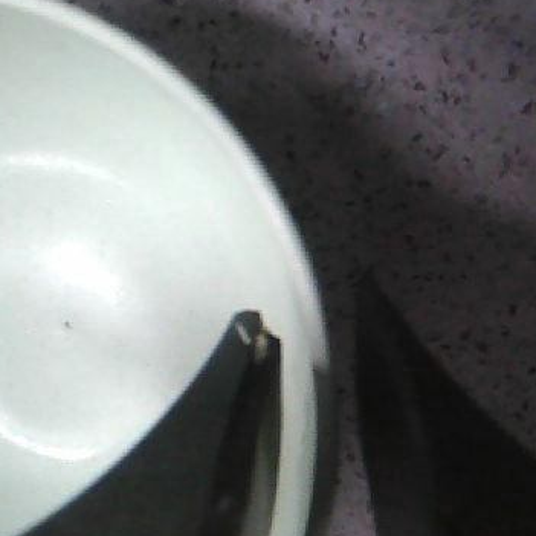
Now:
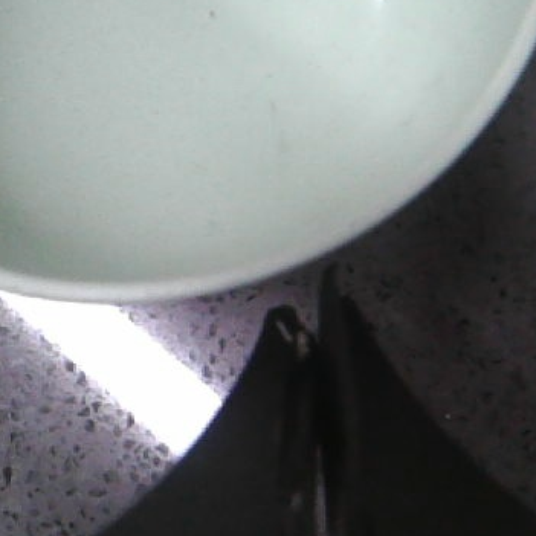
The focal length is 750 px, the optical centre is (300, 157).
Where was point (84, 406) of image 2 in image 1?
out of view
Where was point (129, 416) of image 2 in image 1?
out of view
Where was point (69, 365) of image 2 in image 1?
out of view
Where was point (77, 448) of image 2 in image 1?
out of view
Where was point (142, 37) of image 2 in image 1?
[2, 383]
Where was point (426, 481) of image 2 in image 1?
on the gripper
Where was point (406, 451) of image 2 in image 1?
on the gripper
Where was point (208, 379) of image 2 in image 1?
out of view
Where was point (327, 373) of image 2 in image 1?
on the gripper
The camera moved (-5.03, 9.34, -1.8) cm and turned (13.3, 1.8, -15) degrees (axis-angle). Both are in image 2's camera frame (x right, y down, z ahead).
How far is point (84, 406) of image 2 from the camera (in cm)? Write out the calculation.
In image 1: out of view, so can't triangulate
Depth by eye ≈ 15.5 cm
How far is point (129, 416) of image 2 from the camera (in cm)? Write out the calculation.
In image 1: out of view, so can't triangulate
Depth by eye ≈ 15.4 cm
